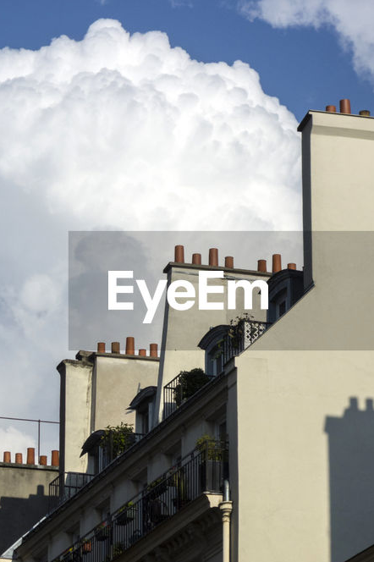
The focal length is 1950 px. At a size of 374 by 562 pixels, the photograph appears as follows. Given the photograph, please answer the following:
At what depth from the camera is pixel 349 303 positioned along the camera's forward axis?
4289cm

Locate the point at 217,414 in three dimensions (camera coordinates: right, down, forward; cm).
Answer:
(69, 296, 4321)

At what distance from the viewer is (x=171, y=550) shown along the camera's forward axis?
43502mm

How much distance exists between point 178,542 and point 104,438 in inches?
325

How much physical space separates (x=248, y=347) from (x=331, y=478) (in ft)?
11.1

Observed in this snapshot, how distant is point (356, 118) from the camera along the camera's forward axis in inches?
1771

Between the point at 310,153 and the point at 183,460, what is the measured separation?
7.57 m

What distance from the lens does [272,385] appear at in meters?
41.9

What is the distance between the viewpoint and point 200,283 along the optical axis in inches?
1994

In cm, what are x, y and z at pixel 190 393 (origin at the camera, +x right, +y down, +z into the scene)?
(9, 266, 4611)

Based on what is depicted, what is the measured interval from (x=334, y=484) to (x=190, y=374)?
614cm

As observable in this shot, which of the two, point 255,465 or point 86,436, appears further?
point 86,436

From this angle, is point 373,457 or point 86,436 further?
point 86,436

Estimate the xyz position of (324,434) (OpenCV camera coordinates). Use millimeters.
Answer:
(2963, 3309, 41939)

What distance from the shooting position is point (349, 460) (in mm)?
41502

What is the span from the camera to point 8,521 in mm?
58781

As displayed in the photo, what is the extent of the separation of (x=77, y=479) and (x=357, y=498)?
1443cm

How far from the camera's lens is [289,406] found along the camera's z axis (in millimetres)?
41844

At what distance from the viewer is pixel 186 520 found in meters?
42.4

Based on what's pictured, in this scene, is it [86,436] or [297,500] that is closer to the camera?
[297,500]

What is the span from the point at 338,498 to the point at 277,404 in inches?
94.2
